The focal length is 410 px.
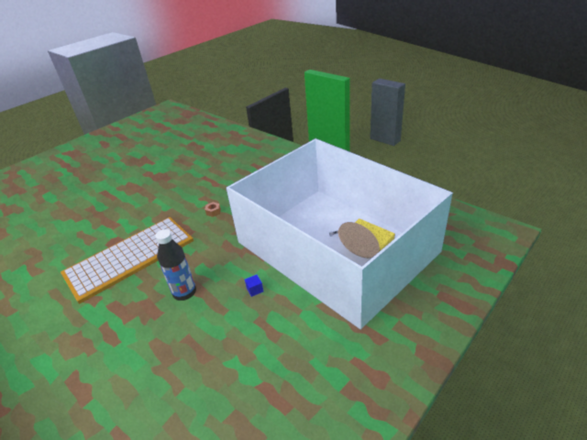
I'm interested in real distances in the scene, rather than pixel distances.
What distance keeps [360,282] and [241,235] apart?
0.387 m

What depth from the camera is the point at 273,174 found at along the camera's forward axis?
1.041m

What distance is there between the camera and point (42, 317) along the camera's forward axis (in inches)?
35.97

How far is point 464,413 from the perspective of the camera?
1485mm

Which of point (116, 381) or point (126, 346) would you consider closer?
point (116, 381)

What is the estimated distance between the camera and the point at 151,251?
3.402 feet

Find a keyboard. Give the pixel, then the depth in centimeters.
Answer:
(120, 260), 101.5 centimeters

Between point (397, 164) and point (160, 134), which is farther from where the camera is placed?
point (397, 164)

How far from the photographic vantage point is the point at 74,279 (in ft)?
3.207

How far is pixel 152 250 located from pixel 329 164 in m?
0.513

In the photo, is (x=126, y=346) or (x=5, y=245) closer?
(x=126, y=346)

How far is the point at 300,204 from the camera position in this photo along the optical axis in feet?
3.797

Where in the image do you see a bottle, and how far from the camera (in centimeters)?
(174, 267), 85.5 centimeters

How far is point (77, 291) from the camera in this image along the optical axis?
3.110 feet

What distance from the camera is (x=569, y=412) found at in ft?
4.781

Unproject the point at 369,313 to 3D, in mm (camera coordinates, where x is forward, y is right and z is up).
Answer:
(814, 150, -185)

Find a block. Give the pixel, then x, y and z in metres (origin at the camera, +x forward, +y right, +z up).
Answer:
[254, 285], at (0.894, -0.085, -0.143)

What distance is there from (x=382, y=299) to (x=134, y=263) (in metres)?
0.597

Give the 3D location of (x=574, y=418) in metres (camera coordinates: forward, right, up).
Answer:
(1.441, 0.989, -0.698)

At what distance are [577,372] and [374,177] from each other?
1259mm

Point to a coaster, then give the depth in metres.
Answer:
(359, 239), 0.926 metres
